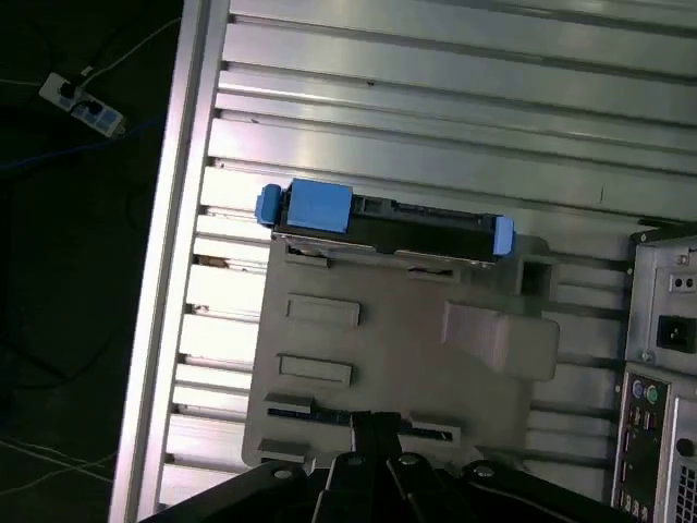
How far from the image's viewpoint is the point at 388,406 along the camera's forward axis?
1.096 feet

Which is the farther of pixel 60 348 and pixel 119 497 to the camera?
pixel 60 348

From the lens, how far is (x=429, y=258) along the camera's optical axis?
0.695ft

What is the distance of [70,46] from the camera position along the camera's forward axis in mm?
1181

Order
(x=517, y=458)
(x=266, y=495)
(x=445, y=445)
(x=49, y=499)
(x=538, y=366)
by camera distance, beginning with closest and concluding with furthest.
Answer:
(x=266, y=495) < (x=538, y=366) < (x=445, y=445) < (x=517, y=458) < (x=49, y=499)

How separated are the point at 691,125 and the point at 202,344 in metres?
0.44

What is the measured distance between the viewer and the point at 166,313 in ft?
1.13

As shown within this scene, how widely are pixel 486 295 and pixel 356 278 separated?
102mm

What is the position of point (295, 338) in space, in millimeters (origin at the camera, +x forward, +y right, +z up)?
(335, -39, -56)

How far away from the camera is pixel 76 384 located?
115.9 centimetres

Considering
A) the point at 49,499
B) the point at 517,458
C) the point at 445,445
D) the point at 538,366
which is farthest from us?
the point at 49,499

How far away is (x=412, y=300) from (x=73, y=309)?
1.14 m

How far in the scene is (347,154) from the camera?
350 millimetres

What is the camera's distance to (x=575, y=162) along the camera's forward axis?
353 mm

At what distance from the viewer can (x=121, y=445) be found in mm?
340

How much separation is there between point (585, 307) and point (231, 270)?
0.940 feet

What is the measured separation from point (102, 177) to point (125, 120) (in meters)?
0.17

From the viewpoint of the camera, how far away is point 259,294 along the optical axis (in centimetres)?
34.6

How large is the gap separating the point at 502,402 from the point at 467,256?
0.19m

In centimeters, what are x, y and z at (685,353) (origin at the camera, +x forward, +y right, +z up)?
(29.5, 23.5, -6.0)

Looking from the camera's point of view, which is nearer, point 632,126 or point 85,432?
point 632,126

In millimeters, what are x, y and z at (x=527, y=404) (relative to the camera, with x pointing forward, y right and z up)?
(334, 142, -108)

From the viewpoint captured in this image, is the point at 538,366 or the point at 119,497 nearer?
the point at 538,366
